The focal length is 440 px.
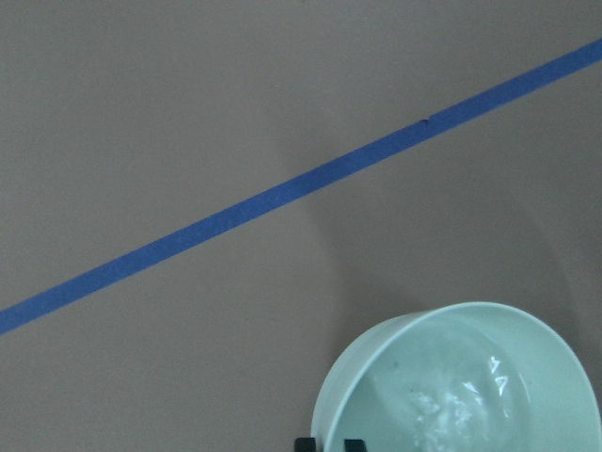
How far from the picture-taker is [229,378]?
20.9 centimetres

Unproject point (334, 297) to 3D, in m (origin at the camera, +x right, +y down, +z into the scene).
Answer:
(0.016, 0.034, 0.213)

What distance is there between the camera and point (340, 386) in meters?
0.185

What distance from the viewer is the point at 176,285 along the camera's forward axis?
208mm

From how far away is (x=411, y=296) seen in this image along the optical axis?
21.5cm

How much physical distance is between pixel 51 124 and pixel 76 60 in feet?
0.107

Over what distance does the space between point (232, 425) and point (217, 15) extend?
0.197 metres

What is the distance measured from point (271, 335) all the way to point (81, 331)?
0.089 metres

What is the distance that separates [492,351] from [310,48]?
169 millimetres

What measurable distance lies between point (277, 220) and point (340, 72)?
7.9 centimetres

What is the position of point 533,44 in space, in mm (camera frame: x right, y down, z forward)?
(118, -93, 221)

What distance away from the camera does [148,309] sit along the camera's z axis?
0.680 feet

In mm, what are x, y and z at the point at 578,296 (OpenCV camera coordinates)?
(140, 35, 220)

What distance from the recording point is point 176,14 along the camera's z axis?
0.210m

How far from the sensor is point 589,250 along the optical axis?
0.221 m

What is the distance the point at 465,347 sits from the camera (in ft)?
0.667

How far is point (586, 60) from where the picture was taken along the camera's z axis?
22.3 cm

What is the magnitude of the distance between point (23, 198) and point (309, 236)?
0.136 m
